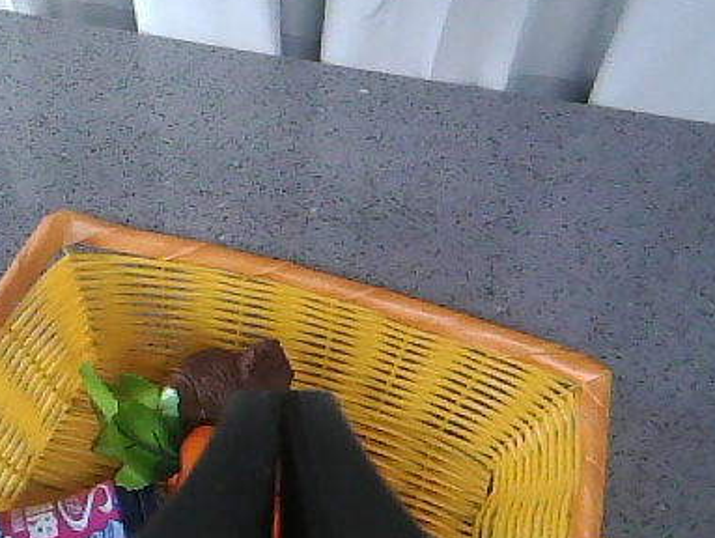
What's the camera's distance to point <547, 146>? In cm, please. 60.0 cm
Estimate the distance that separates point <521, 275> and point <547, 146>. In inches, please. 4.0 in
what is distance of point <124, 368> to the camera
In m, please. 0.477 m
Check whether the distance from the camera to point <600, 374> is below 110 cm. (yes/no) Yes
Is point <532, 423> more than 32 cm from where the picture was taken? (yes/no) Yes
